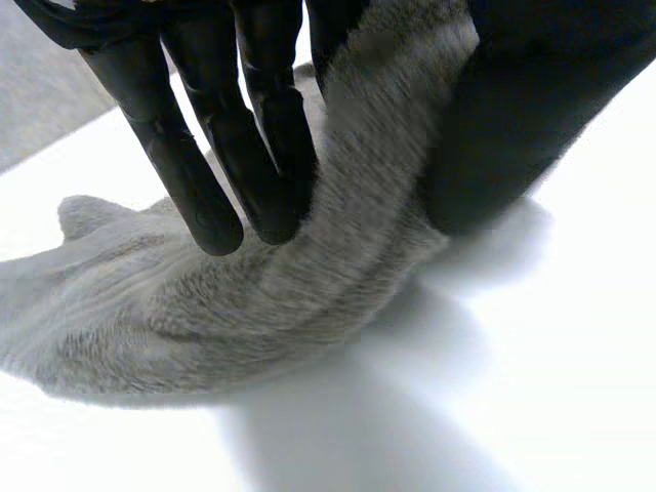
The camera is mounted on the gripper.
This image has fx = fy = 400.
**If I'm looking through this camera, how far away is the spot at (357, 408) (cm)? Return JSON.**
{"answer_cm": 21.9}

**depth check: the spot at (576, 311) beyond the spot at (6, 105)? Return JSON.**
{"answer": false}

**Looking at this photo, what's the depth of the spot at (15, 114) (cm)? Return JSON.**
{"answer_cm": 59.6}

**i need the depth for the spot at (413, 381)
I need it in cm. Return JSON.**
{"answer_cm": 22.2}

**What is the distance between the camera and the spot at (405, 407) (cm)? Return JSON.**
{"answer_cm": 21.5}

